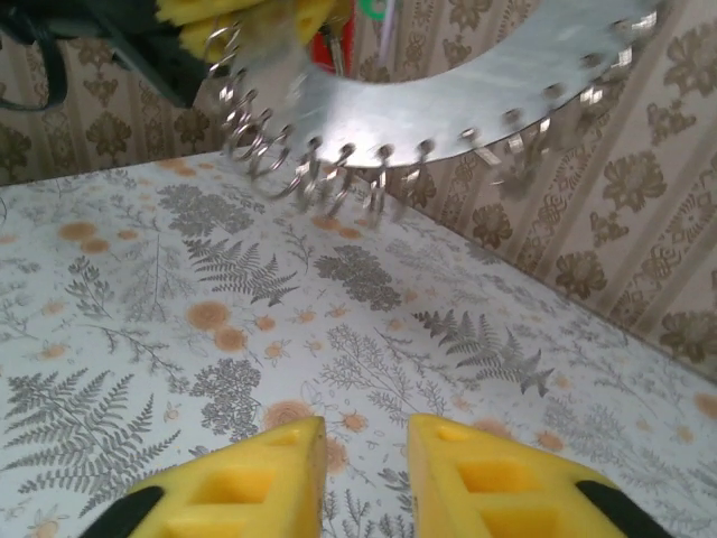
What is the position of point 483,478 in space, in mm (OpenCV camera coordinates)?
(20, 35, 72)

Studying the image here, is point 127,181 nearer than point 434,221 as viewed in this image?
Yes

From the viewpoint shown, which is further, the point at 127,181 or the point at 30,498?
the point at 127,181

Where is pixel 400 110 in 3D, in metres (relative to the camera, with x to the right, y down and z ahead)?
(0.011, -0.044, 0.122)

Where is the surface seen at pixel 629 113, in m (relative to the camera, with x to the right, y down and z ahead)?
(0.303, -0.176, 0.491)

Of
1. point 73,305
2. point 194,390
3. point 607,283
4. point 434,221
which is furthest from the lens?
point 434,221

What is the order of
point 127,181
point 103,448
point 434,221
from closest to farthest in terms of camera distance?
point 103,448, point 127,181, point 434,221

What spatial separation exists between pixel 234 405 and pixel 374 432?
11.8cm

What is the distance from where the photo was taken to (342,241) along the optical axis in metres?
0.591

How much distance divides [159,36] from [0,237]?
1.486ft

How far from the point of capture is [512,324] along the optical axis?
510 millimetres

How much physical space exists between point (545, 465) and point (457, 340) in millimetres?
414

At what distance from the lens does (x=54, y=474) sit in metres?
0.294

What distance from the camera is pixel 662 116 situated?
470mm

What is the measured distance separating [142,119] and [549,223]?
661 millimetres

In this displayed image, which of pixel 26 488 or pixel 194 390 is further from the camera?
pixel 194 390

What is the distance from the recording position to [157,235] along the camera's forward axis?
1.745ft

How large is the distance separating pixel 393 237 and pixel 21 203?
47.8cm

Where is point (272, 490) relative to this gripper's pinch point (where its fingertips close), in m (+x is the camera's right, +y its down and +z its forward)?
(-0.014, -0.003, -0.028)

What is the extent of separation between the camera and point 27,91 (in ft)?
1.954

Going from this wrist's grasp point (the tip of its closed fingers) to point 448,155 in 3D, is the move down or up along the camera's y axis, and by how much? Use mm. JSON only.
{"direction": "up", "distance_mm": 65}

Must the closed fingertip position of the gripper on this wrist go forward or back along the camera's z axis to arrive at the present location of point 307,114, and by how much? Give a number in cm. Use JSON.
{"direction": "forward", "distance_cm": 4.0}

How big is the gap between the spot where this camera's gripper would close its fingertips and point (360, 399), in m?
0.304

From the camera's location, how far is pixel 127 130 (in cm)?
71.5

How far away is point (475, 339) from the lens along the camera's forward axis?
1.570 ft

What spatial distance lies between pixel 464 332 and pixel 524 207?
23.2cm

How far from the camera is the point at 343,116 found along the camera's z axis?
0.421 feet
